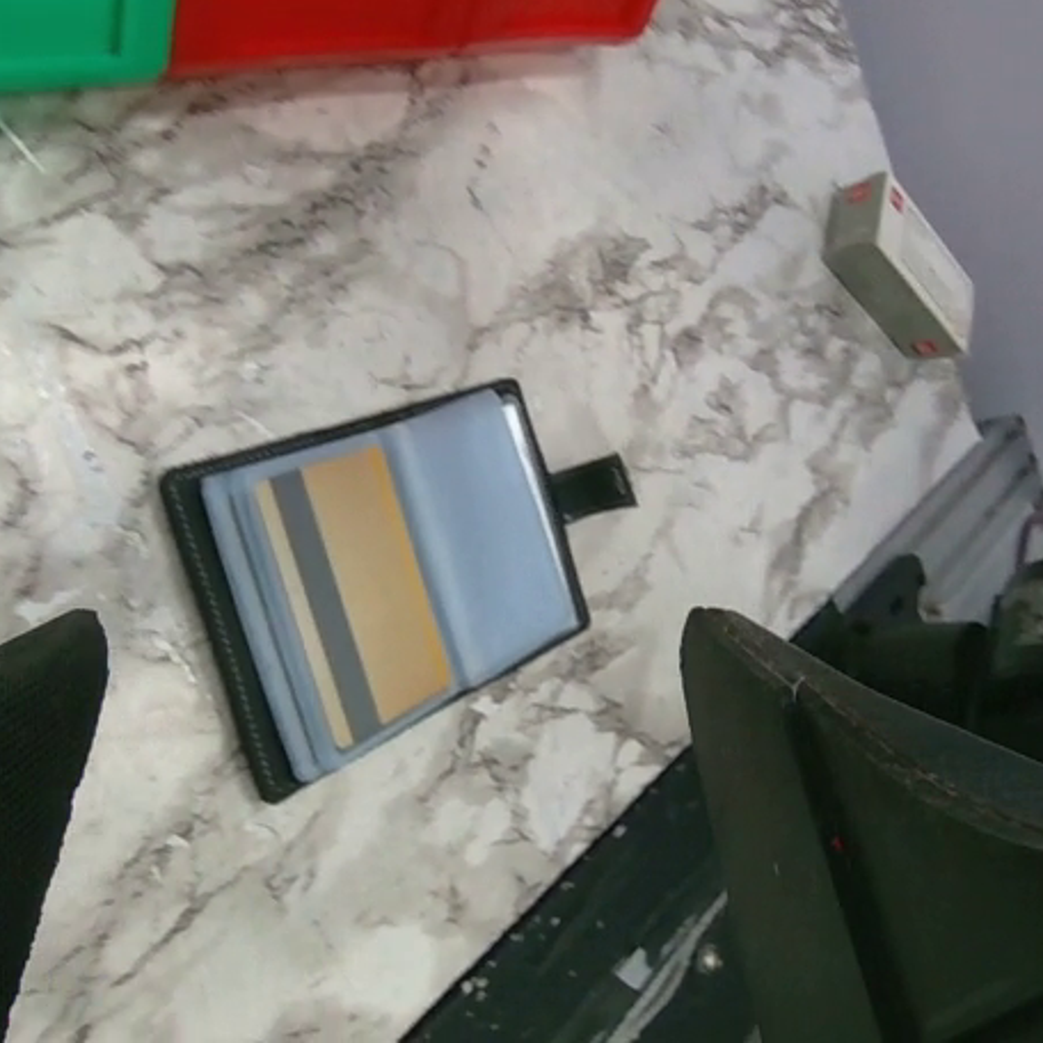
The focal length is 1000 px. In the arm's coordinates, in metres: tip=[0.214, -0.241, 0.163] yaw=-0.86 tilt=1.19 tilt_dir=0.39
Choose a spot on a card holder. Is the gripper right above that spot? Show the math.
Card holder: pixel (463, 506)
Spot straight below the gripper: (57, 668)
Gap right in the image ≈ 0.136 m
Gap up in the image ≈ 0.061 m
Image right, in the arm's axes = (cos(yaw), sin(yaw)) = (cos(-0.86), sin(-0.86)) = (0.652, -0.758)
Image up, in the arm's axes = (-sin(yaw), cos(yaw)) = (0.758, 0.652)
Move = gap right * image right + gap up * image up = 0.136 * (0.652, -0.758) + 0.061 * (0.758, 0.652) = (0.135, -0.063) m
Target = tip + move = (0.214, -0.241) + (0.135, -0.063) = (0.349, -0.304) m
Distance to move = sqrt(0.135^2 + (-0.063)^2) = 0.149 m
Lined up (within 0.02 m)? 0.149 >= 0.02, so no
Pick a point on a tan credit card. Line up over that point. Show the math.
Tan credit card: pixel (335, 515)
Spot straight below the gripper: (57, 668)
Gap right in the image ≈ 0.079 m
Gap up in the image ≈ 0.049 m
Image right, in the arm's axes = (cos(yaw), sin(yaw)) = (cos(-0.86), sin(-0.86)) = (0.652, -0.758)
Image up, in the arm's axes = (-sin(yaw), cos(yaw)) = (0.758, 0.652)
Move = gap right * image right + gap up * image up = 0.079 * (0.652, -0.758) + 0.049 * (0.758, 0.652) = (0.089, -0.028) m
Target = tip + move = (0.214, -0.241) + (0.089, -0.028) = (0.303, -0.269) m
Distance to move = sqrt(0.089^2 + (-0.028)^2) = 0.093 m
Lined up before the move (within 0.02 m)? 0.093 >= 0.02, so no
